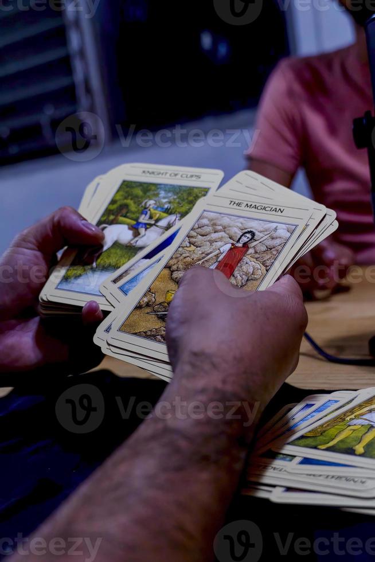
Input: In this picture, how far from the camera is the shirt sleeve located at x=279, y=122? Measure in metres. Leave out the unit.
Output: 1.36
